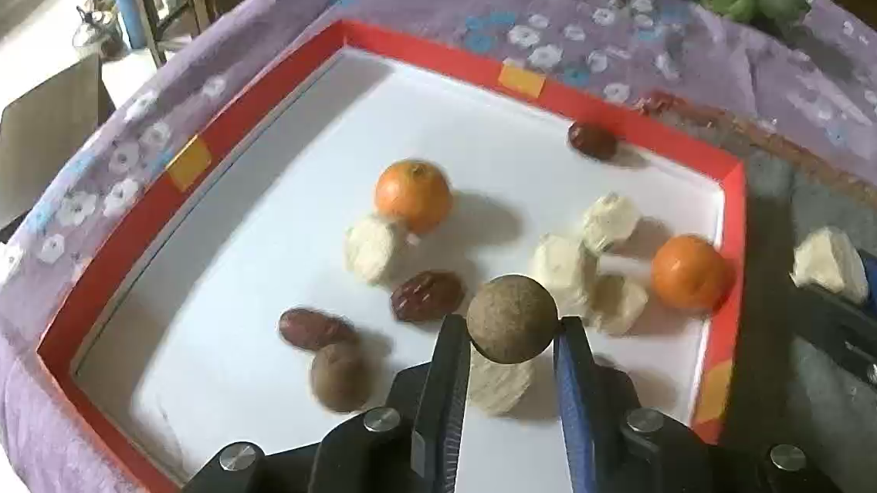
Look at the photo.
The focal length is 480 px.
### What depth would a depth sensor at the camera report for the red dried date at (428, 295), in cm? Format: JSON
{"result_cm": 18.0}

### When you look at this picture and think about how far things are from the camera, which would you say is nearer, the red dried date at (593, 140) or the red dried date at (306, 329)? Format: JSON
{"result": "red dried date at (306, 329)"}

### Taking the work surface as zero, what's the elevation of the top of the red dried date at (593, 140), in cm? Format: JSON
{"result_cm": 1.8}

